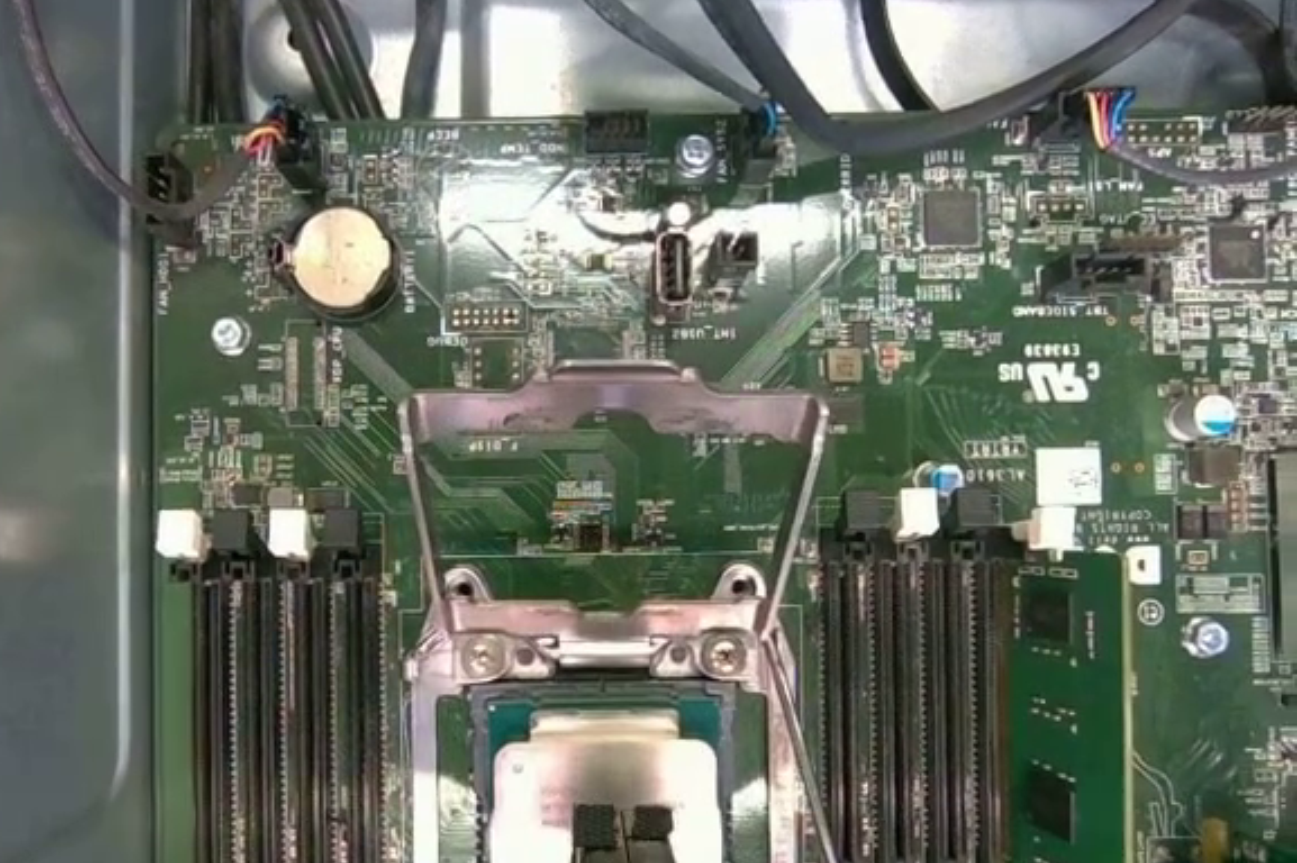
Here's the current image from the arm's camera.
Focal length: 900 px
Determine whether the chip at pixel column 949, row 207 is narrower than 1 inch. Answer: Yes.
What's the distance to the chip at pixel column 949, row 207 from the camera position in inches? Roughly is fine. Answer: 7 inches.
